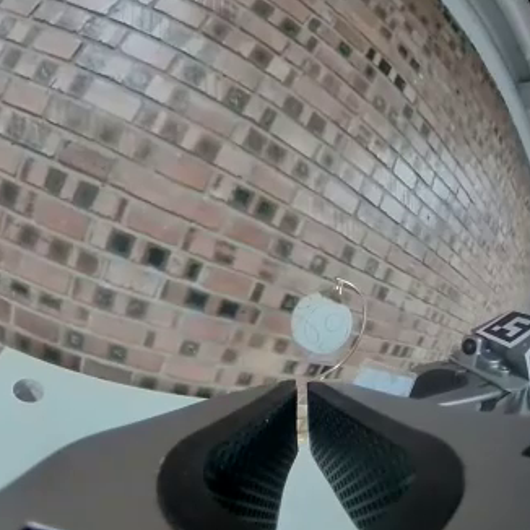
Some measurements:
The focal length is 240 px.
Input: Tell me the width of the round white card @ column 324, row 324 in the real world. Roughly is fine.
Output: Measured across, the round white card @ column 324, row 324 comes to 0.13 metres.
